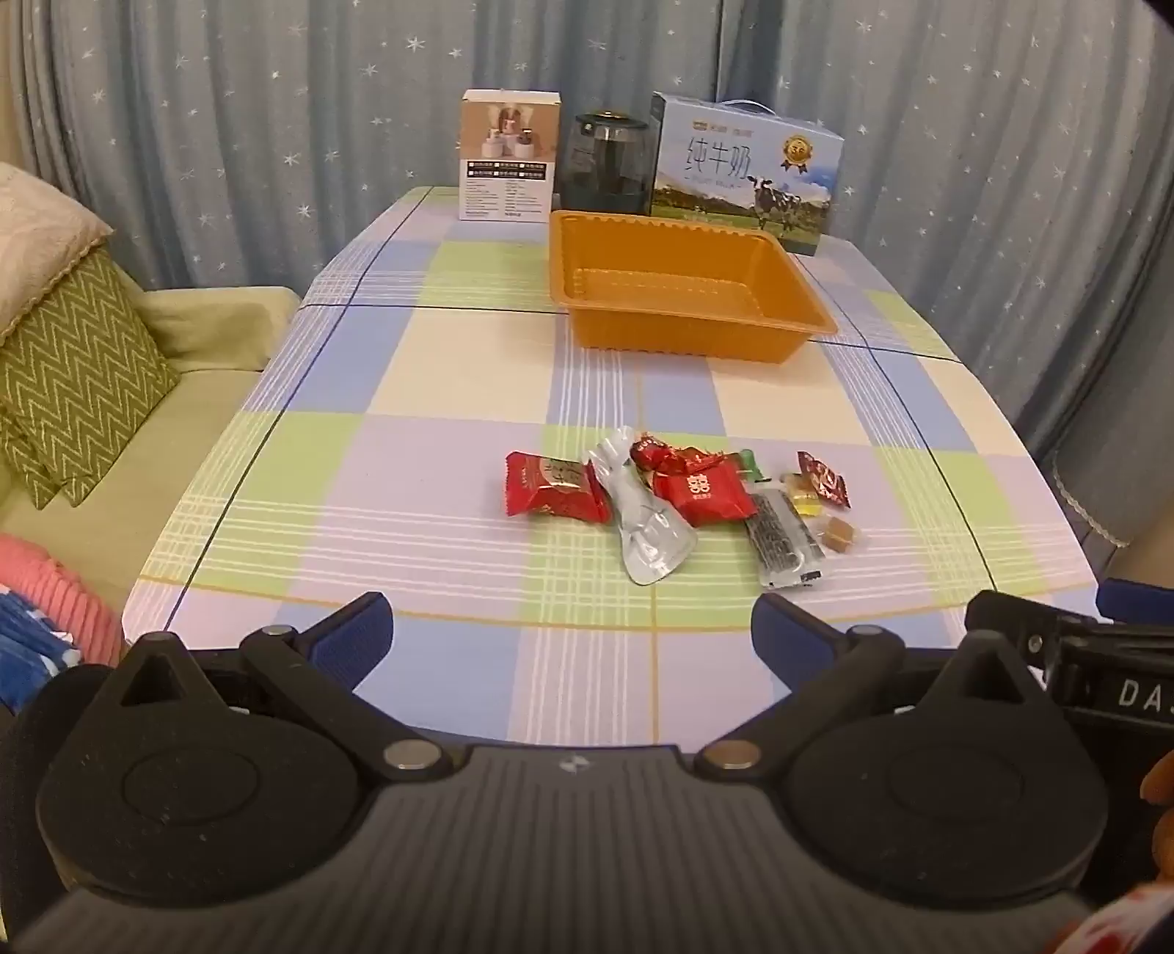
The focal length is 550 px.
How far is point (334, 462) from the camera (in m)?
0.38
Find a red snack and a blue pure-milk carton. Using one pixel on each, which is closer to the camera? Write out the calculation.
Red snack: at (544, 485), depth ≈ 33.9 cm
Blue pure-milk carton: at (731, 164), depth ≈ 66.9 cm
Comparison: 33.9 < 66.9
Closer to the camera: red snack
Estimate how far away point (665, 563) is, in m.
0.33
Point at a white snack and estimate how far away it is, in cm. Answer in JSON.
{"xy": [658, 538], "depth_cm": 33.3}
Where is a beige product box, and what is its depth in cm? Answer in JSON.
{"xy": [507, 127], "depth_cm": 63.5}
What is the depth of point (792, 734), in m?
0.06
